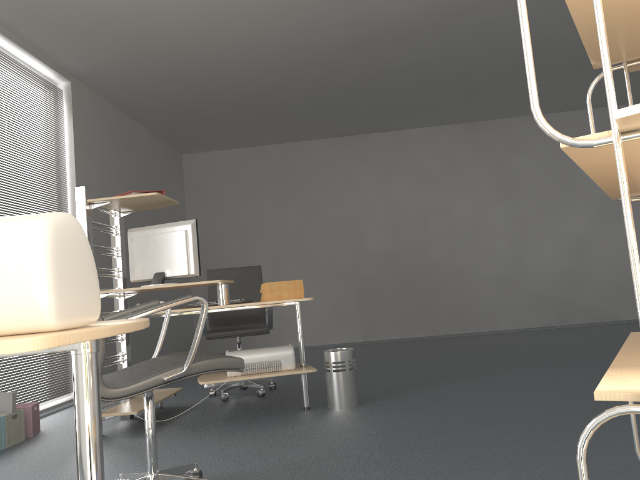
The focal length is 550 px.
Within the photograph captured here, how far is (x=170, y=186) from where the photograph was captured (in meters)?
7.65

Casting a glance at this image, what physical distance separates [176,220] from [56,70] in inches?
121

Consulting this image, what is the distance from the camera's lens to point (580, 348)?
5382 millimetres

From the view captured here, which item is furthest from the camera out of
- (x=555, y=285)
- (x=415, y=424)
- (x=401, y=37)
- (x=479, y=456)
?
(x=555, y=285)

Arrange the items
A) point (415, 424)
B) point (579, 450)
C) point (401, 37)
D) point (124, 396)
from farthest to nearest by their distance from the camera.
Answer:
point (401, 37) → point (415, 424) → point (124, 396) → point (579, 450)

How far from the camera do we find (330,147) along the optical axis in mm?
8081

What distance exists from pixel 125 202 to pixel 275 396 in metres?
1.82

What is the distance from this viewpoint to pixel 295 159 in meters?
8.11

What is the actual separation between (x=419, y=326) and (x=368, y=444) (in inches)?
203

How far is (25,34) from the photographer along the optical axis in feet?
14.4

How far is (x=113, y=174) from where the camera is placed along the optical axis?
19.4 feet

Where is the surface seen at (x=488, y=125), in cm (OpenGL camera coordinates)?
(240, 163, -790)

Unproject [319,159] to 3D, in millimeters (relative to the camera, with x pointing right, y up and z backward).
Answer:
(-5, 1180, -8078)

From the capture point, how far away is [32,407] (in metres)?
3.63

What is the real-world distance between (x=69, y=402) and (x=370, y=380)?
253 centimetres

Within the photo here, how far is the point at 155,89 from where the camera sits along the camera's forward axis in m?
5.72

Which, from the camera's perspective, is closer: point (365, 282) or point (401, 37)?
point (401, 37)

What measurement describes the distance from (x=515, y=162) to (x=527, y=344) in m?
2.86

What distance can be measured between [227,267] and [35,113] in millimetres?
3826

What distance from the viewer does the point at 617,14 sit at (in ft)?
2.70

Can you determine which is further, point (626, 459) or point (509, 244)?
point (509, 244)

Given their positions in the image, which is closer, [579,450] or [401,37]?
[579,450]

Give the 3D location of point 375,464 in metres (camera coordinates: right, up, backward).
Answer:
(0.24, -0.97, -2.38)
